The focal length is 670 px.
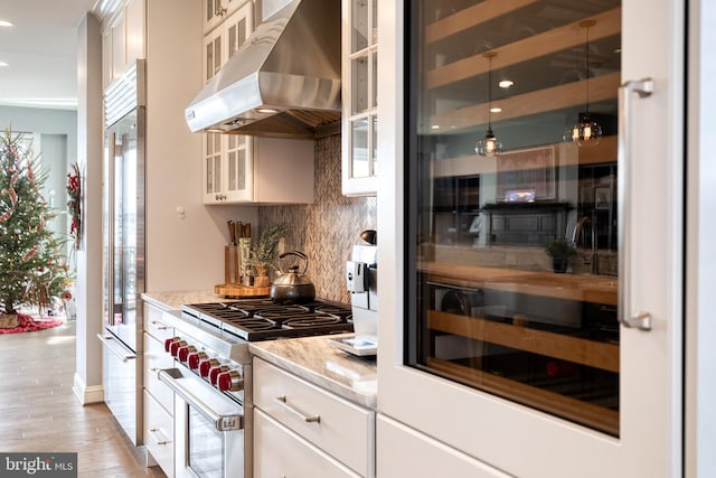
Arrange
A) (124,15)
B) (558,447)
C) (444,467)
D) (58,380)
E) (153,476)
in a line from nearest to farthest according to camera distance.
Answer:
(558,447) < (444,467) < (153,476) < (124,15) < (58,380)

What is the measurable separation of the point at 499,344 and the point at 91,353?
420 centimetres

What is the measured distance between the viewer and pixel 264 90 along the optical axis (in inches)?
96.1

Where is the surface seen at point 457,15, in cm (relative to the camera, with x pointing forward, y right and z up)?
(136, 20, 45)

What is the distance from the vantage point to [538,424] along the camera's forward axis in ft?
3.51

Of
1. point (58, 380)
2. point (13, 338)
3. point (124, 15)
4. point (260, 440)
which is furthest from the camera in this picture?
point (13, 338)

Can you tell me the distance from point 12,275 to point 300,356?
7.60 m

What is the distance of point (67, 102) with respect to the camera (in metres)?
9.23

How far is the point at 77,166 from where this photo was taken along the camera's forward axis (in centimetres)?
509

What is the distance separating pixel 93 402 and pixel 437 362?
4.09 metres

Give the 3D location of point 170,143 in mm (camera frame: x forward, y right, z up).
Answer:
(3807, -1061, 539)

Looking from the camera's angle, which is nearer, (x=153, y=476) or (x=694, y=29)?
(x=694, y=29)

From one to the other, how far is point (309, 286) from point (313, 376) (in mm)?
1343

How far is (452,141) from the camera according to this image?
1365mm

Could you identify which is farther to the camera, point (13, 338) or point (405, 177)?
point (13, 338)

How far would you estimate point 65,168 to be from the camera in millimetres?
10047

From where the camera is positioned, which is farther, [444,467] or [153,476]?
[153,476]

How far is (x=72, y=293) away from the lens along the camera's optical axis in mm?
9242

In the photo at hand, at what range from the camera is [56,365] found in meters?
6.14

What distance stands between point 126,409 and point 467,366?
10.4 ft

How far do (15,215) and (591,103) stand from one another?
8.91 meters

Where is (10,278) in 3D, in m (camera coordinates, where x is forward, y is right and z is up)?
(8.36, -4.32, -0.49)

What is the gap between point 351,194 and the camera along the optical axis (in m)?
2.29
